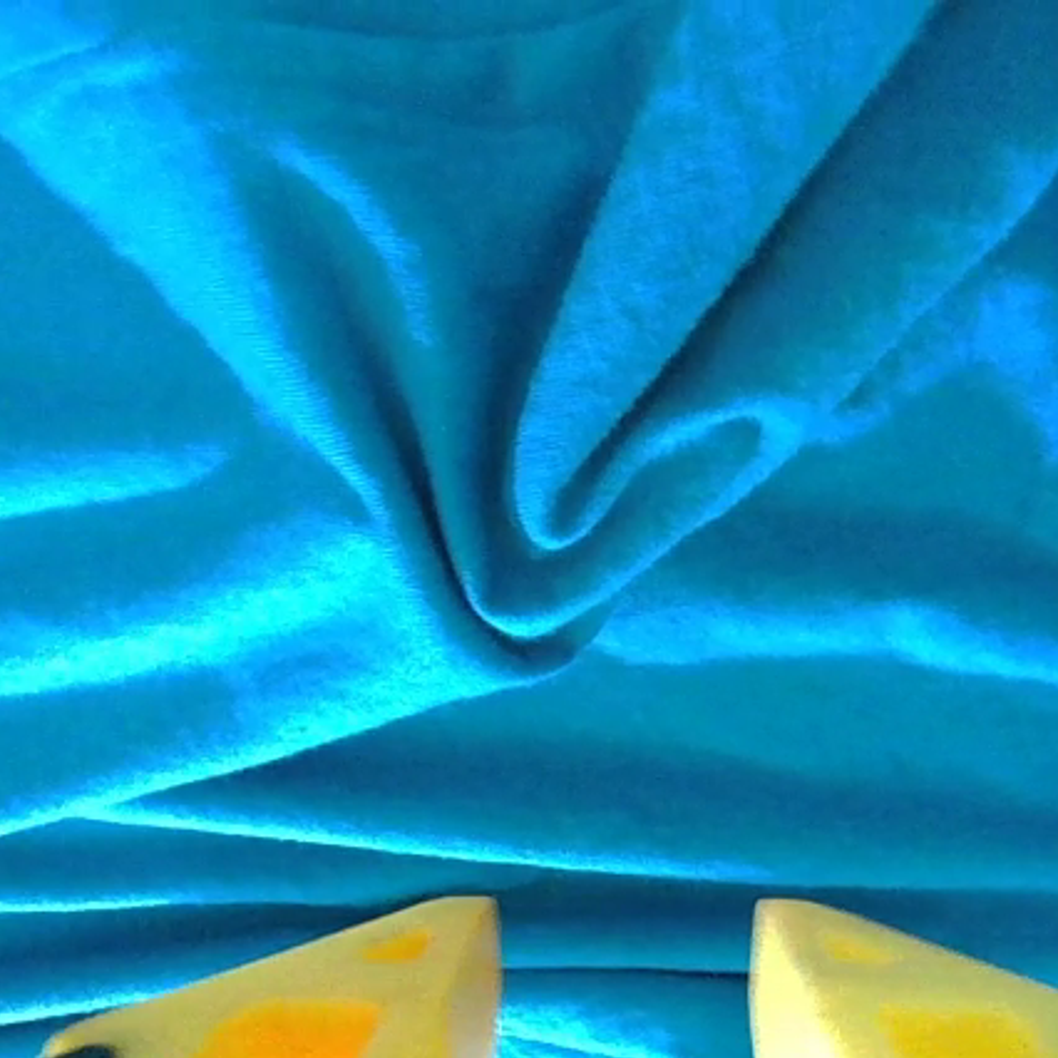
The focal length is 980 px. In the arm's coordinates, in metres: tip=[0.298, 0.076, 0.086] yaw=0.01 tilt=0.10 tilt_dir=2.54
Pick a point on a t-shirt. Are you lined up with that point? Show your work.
T-shirt: at (634, 515)
Spot straight below the gripper: (663, 653)
Gap right in the picture ≈ -0.004 m
Gap up in the picture ≈ 0.025 m
Picture right, in the arm's axes = (cos(yaw), sin(yaw)) = (cos(0.01), sin(0.01)) = (1.000, 0.010)
Picture up, in the arm's axes = (-sin(yaw), cos(yaw)) = (-0.010, 1.000)
Move = gap right × picture right + gap up × picture up = -0.004 × (1.000, 0.010) + 0.025 × (-0.010, 1.000) = (-0.004, 0.025) m
Goal = tip + move = (0.298, 0.076) + (-0.004, 0.025) = (0.294, 0.101) m
Distance to move = √((-0.004)² + 0.025²) = 0.025 m
Lined up (within 0.02 m)? 0.025 ≥ 0.02, so no
